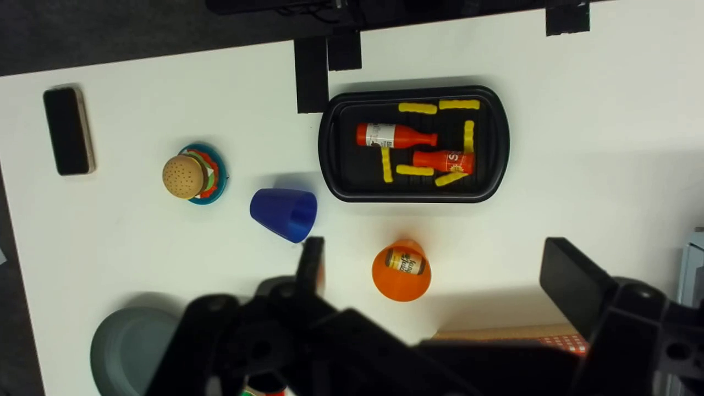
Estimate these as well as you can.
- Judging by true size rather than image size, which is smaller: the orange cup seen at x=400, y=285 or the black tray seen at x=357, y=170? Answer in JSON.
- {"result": "orange cup"}
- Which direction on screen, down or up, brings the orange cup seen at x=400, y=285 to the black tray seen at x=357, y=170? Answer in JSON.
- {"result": "up"}
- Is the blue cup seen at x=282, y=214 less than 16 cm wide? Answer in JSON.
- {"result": true}
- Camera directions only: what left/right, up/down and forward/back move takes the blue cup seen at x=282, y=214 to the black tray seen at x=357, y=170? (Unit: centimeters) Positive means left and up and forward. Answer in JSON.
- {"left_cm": -10.5, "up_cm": 6.3, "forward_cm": 3.2}
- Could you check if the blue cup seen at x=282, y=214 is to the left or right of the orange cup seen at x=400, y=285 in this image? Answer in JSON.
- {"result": "left"}
